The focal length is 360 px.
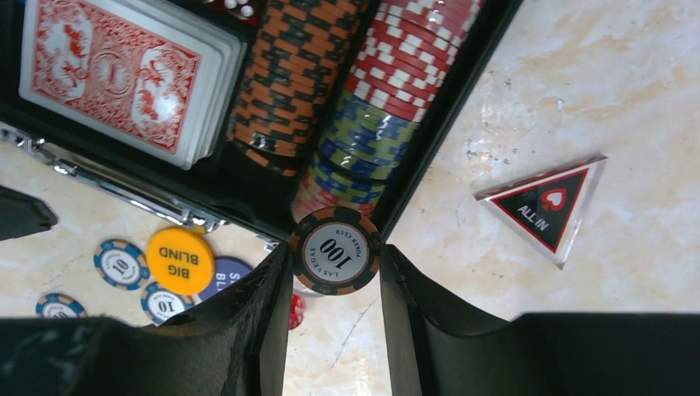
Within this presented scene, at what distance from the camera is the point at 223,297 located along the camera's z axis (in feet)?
0.293

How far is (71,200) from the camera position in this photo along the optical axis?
234mm

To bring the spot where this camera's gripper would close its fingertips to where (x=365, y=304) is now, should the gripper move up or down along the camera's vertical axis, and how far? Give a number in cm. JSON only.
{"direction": "down", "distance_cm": 5.0}

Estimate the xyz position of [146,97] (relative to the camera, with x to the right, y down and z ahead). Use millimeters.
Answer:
(-100, -50, 174)

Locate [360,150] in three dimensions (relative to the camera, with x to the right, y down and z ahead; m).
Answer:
(0.004, -0.022, 0.157)

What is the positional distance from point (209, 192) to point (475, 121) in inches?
5.74

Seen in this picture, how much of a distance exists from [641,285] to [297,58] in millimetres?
245

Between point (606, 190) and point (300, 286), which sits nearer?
point (606, 190)

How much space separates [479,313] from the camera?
7.6 cm

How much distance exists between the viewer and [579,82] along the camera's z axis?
183 millimetres

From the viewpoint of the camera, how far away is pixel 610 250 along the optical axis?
215 millimetres

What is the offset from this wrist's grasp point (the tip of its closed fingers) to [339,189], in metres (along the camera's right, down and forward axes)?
(-0.001, -0.026, 0.016)

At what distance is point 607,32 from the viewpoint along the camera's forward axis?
174 mm

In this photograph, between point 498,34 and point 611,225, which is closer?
point 498,34

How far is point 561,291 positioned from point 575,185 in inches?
2.91

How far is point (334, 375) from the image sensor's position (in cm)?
27.2

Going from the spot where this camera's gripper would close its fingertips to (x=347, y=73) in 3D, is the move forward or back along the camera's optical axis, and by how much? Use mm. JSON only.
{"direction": "forward", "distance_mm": 19}

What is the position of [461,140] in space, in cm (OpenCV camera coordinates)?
(6.2, -3.3, 19.9)

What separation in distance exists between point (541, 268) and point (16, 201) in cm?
26.9

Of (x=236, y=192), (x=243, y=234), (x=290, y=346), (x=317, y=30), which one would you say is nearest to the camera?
(x=317, y=30)

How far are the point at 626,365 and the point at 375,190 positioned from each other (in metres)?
0.141

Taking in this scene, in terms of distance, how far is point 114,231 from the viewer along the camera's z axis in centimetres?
24.0

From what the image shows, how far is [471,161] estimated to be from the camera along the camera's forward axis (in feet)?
0.665

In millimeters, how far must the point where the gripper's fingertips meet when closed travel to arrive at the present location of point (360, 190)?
31

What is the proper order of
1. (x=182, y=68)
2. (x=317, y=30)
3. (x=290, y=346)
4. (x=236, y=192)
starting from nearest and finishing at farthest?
1. (x=317, y=30)
2. (x=182, y=68)
3. (x=236, y=192)
4. (x=290, y=346)

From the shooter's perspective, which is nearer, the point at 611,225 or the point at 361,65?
the point at 361,65

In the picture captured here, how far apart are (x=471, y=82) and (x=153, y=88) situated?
5.89 inches
